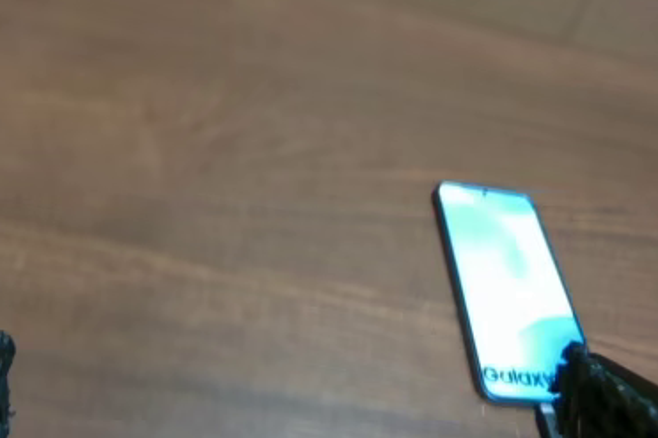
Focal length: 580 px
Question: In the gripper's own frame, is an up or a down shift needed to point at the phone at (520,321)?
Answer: down

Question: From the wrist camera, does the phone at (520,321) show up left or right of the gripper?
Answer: right

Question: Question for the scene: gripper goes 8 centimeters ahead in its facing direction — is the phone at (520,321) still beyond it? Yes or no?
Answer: yes

